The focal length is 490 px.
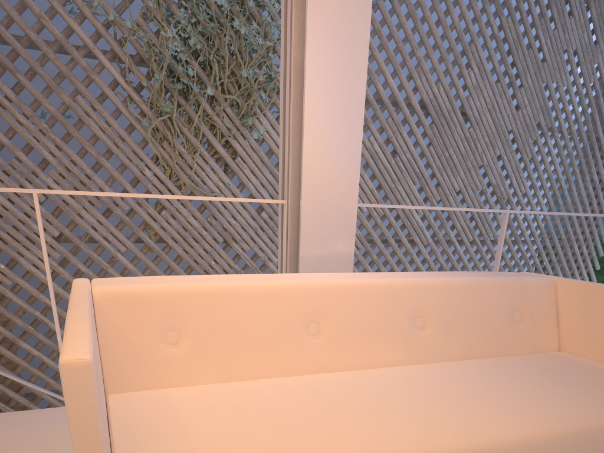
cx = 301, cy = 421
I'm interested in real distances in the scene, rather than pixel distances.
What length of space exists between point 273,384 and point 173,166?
210cm

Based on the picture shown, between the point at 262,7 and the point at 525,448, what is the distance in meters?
2.73

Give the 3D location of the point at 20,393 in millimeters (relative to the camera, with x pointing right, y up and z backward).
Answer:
(-1441, 146, -2483)

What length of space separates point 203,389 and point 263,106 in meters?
2.35

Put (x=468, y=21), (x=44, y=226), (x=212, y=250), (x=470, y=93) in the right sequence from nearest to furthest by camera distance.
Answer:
(x=44, y=226)
(x=212, y=250)
(x=468, y=21)
(x=470, y=93)

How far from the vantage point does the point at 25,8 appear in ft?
6.48

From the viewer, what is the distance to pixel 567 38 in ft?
10.6

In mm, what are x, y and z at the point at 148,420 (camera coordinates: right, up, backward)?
(-198, 2, -625)

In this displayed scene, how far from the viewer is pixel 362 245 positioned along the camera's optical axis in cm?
308

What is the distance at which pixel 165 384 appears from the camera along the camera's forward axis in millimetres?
756

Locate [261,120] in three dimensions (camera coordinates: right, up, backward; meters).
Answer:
(-0.21, 1.56, -2.50)

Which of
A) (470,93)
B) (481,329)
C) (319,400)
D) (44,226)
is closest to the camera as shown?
(319,400)

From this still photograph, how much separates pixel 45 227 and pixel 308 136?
1671 millimetres

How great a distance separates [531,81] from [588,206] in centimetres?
118

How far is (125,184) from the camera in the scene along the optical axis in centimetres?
232

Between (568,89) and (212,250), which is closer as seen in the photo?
(212,250)

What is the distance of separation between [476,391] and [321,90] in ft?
2.56

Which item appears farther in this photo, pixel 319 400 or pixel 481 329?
pixel 481 329

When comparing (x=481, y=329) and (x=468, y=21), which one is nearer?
(x=481, y=329)

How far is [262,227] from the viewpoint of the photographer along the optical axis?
2.72 metres

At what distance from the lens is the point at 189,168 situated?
7.96ft

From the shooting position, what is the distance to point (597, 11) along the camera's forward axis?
3.26m

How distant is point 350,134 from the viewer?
44.2 inches
